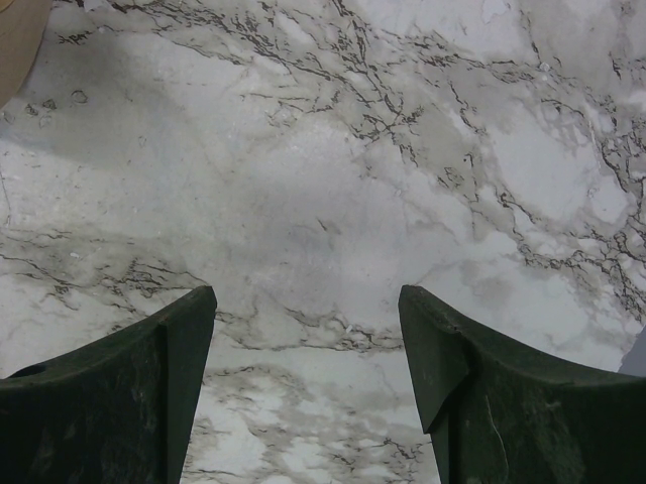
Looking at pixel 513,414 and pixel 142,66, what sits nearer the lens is pixel 513,414.
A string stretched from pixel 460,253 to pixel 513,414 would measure 17.0 centimetres.
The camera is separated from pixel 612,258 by 25.6 centimetres.
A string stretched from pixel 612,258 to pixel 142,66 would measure 29.1 centimetres.
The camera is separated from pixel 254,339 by 21.3 centimetres.
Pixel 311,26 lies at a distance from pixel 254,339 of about 15.6 centimetres.
